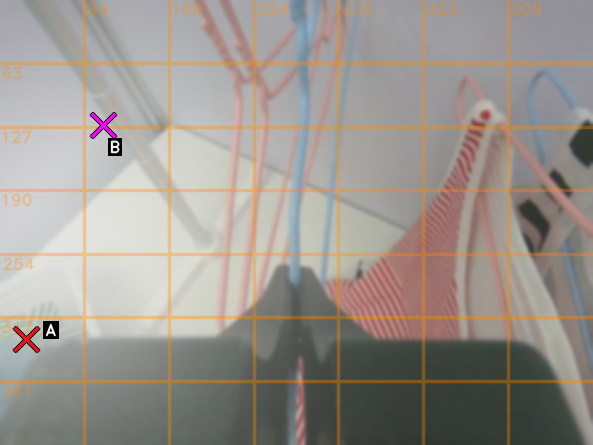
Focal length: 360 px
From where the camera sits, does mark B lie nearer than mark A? No.
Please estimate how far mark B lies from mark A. It comes to 17.5 inches.
